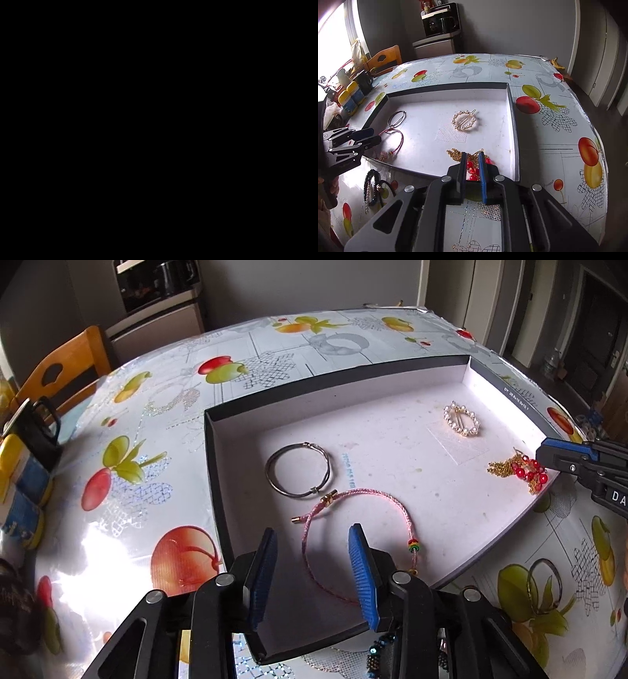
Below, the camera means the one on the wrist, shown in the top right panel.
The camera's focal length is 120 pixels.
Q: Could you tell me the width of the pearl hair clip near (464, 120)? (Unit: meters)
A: 0.041
